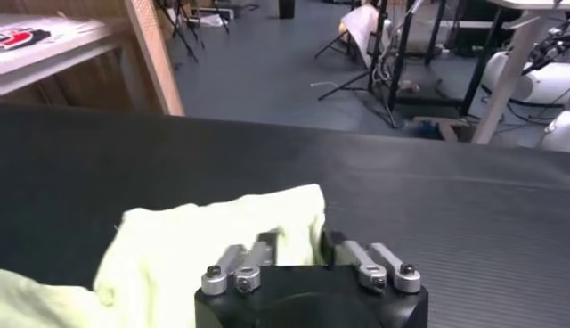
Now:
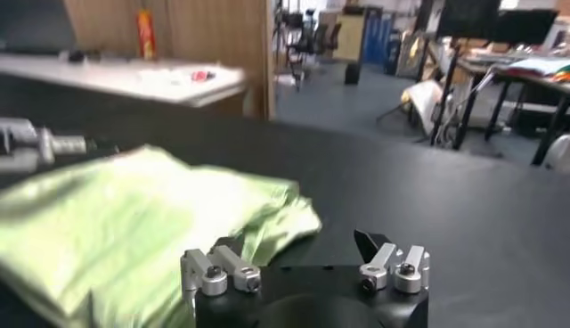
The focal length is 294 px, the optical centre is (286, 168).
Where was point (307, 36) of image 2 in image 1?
out of view
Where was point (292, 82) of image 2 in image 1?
[220, 22]
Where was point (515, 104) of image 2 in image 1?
[452, 23]
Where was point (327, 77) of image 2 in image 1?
[260, 13]
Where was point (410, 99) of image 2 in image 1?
[347, 29]
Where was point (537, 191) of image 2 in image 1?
[475, 202]
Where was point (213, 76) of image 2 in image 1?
[46, 35]
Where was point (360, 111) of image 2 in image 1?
[296, 50]
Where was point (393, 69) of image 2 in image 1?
out of view
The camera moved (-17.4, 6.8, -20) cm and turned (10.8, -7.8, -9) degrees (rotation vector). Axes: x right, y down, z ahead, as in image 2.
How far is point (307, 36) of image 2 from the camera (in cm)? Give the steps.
Same point in image 1: out of view, so can't triangulate
Depth by eye ≈ 581.5 cm
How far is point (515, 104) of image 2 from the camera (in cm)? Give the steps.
Same point in image 1: (452, 23)
Lens distortion: small
Without the rotation = (452, 23) rotated by (-10.8, 7.8, 9) degrees = (514, 107)
Parallax in y = 107 - 104 = 3 px, too small to triangulate
Depth by eye ≈ 315.6 cm
